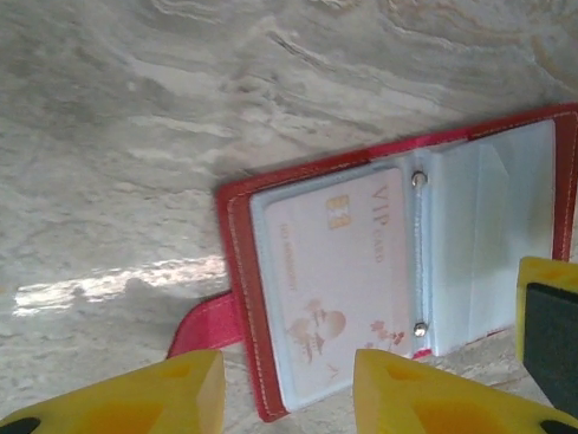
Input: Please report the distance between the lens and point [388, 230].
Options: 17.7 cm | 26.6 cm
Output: 17.7 cm
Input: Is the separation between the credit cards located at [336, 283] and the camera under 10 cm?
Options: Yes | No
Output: No
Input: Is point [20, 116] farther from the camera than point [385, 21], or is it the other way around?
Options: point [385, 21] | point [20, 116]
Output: point [385, 21]
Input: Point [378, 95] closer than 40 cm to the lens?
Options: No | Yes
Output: Yes
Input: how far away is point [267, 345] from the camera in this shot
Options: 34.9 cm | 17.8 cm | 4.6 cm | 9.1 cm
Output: 17.8 cm
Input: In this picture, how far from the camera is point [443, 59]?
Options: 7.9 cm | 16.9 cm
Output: 16.9 cm
